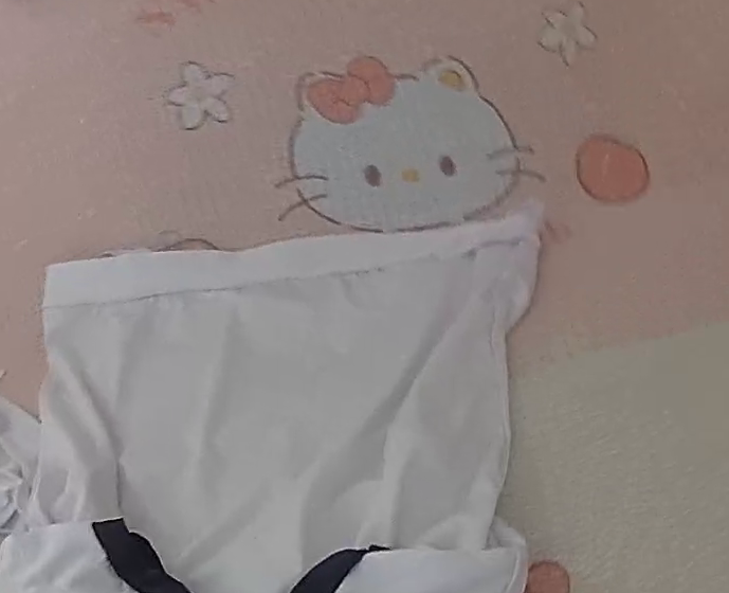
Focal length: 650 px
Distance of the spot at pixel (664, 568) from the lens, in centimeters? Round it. The spot at pixel (664, 568) sits about 25 cm away.
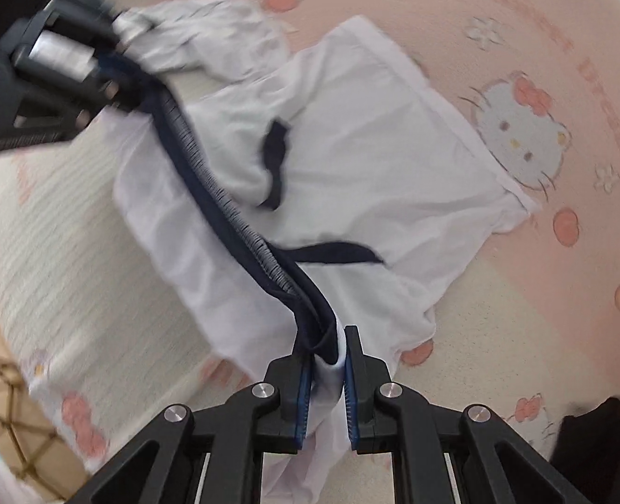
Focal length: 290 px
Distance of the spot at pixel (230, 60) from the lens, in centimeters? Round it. The spot at pixel (230, 60) sits about 25 cm away.
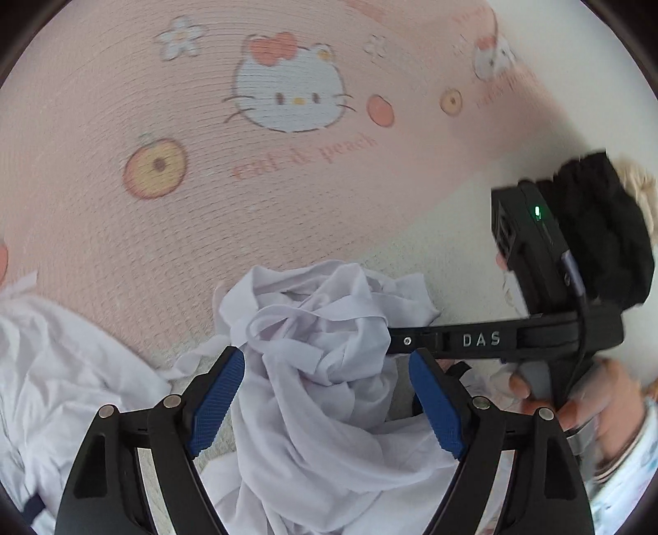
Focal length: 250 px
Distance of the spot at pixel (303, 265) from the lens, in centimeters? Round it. The spot at pixel (303, 265) sits about 24 cm away.
